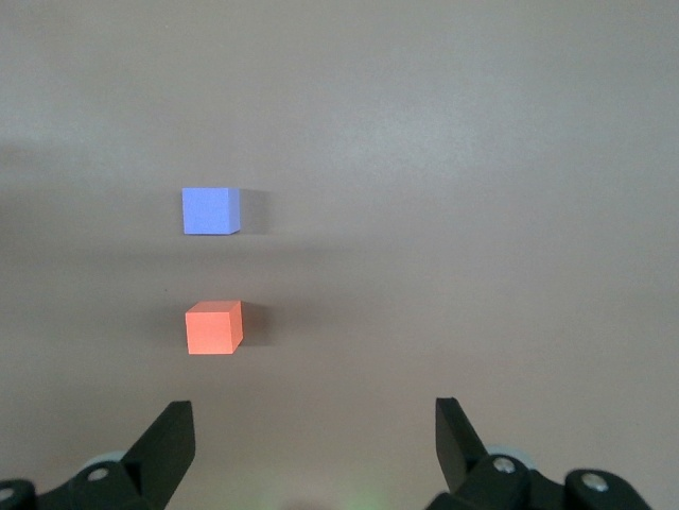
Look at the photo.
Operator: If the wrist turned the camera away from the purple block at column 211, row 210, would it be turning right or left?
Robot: right
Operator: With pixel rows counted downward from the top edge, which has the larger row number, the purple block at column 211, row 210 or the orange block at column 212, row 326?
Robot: the orange block
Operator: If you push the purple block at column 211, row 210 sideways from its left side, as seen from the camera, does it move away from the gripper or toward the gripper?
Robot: toward the gripper
